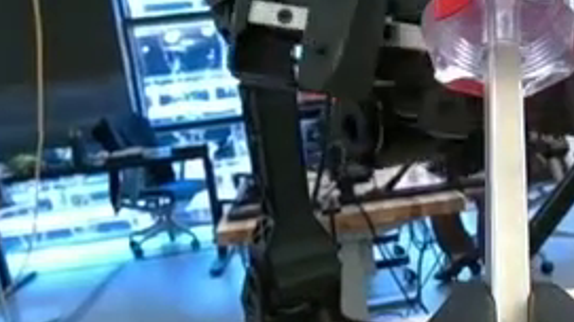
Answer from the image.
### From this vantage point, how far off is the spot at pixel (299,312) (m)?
0.66

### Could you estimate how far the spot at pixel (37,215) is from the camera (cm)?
428

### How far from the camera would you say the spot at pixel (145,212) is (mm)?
4286

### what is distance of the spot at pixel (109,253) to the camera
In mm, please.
4319

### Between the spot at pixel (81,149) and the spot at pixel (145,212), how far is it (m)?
0.51

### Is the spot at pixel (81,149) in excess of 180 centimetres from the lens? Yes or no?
yes

